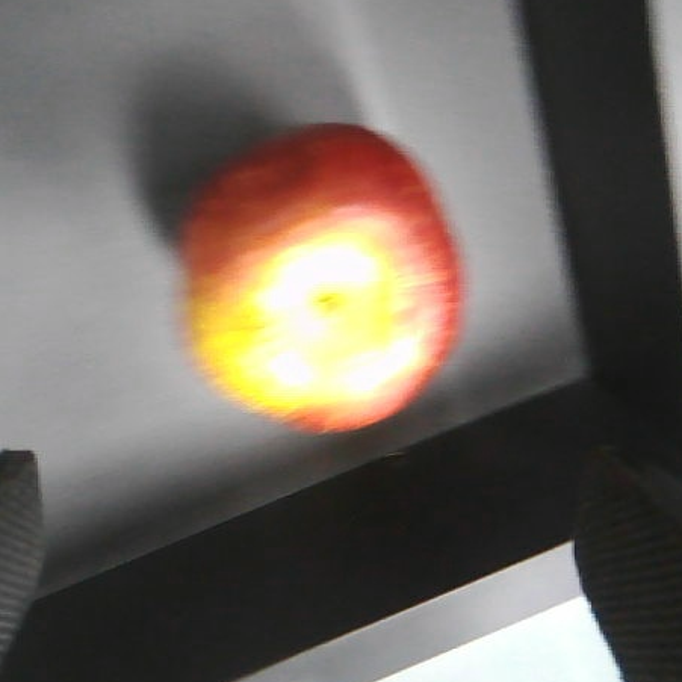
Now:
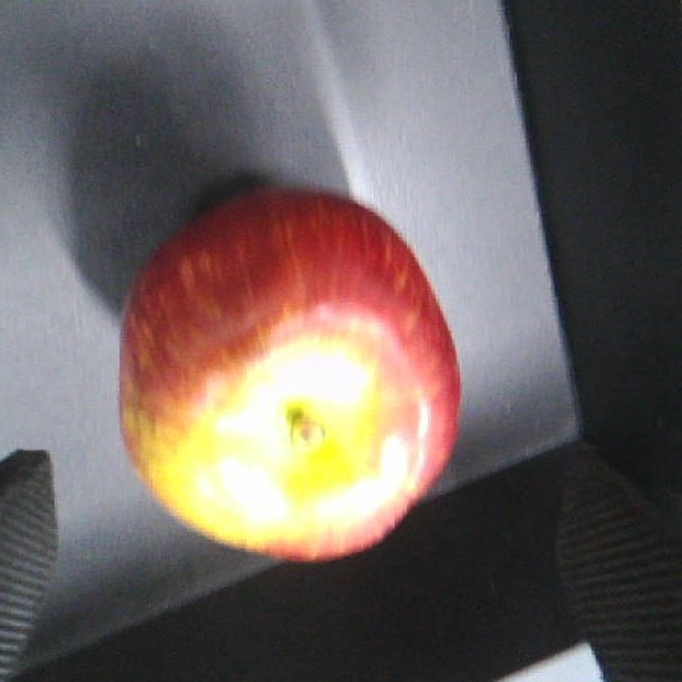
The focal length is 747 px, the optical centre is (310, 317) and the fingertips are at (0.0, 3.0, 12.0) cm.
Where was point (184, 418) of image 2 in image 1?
[231, 297]
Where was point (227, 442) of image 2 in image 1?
[265, 316]
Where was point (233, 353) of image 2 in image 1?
[270, 244]
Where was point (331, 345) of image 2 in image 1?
[350, 236]
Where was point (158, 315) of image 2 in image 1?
[210, 217]
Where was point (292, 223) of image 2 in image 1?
[317, 142]
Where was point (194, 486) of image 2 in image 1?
[238, 355]
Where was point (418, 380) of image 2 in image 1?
[423, 267]
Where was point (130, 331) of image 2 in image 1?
[187, 235]
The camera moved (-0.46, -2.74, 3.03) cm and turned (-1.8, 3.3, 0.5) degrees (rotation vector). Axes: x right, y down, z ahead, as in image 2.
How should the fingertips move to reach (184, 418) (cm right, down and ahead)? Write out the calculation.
Match in image 1: (231, 297)
Lens distortion: small
With the camera's turn undone = (231, 297) rotated by (1.8, -3.3, -0.5) degrees = (187, 274)
Disparity in y = 274 − 418 = -144 px
Pixels from centre = 274 − 317 = -43 px
Depth = (focal length × move down − pixels from centre × move ahead) ÷ disparity = (747 × (-2.74) − (-43) × 3.03) ÷ (-144) = (-2046.78 − (-130.29)) ÷ (-144) = -1916.49 ÷ (-144) = 13.3 cm
Right of the camera = (x − centre x) × depth ÷ focal length = (184 − 310) × 13.3 ÷ 747 = -2.2 cm
Down from the camera = (y − centre y) × depth ÷ focal length = (418 − 317) × 13.3 ÷ 747 = 1.8 cm
From the fingertips = (right, down, depth) − fingertips = (-2.2, 1.8, 13.3) − (0.0, 3.0, 12.0) = (-2.2, -1.2, 1.3) cm
Is that point where the fingertips would close? no
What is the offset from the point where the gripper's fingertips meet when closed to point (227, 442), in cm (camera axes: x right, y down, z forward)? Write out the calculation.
Match in image 1: (265, 316)
Lens distortion: small
With the camera's turn undone = (265, 316) rotated by (1.8, -3.3, -0.5) degrees = (221, 293)
Disparity in y = 293 − 442 = -149 px
Pixels from centre = 293 − 317 = -24 px
Depth = (focal length × move down − pixels from centre × move ahead) ÷ disparity = (747 × (-2.74) − (-24) × 3.03) ÷ (-149) = (-2046.78 − (-72.72)) ÷ (-149) = -1974.06 ÷ (-149) = 13.2 cm
Right of the camera = (x − centre x) × depth ÷ focal length = (227 − 310) × 13.2 ÷ 747 = -1.5 cm
Down from the camera = (y − centre y) × depth ÷ focal length = (442 − 317) × 13.2 ÷ 747 = 2.2 cm
From the fingertips = (right, down, depth) − fingertips = (-1.5, 2.2, 13.2) − (0.0, 3.0, 12.0) = (-1.5, -0.8, 1.2) cm
Is that point where the fingertips would close? maybe
